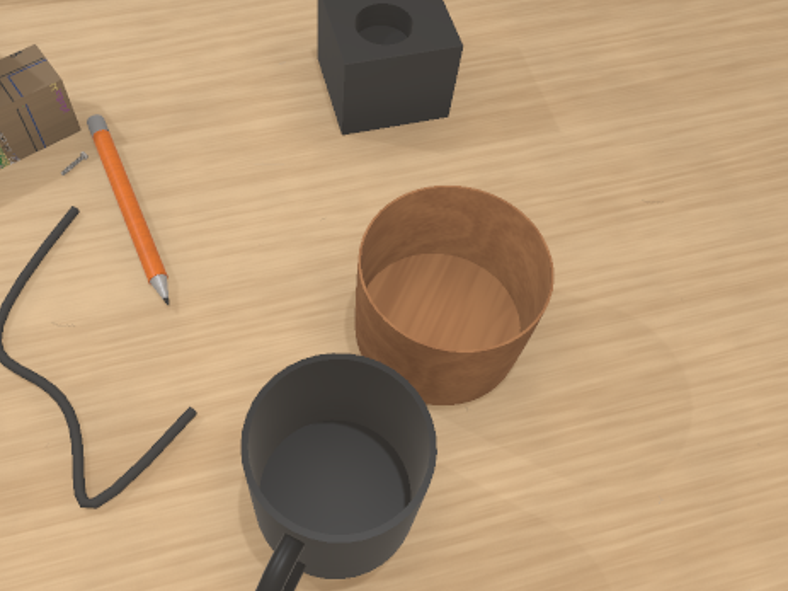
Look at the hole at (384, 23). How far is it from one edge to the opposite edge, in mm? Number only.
36
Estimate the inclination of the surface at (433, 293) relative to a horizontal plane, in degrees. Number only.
0
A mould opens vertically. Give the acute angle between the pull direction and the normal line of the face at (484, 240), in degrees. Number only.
89
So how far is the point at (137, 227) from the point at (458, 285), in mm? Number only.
190
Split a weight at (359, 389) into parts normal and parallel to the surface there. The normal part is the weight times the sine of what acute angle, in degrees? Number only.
0
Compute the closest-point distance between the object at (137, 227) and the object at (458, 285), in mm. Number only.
105
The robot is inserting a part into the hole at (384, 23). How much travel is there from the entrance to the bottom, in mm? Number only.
17
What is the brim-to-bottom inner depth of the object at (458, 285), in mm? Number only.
62
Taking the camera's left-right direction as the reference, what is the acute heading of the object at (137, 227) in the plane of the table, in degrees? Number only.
64
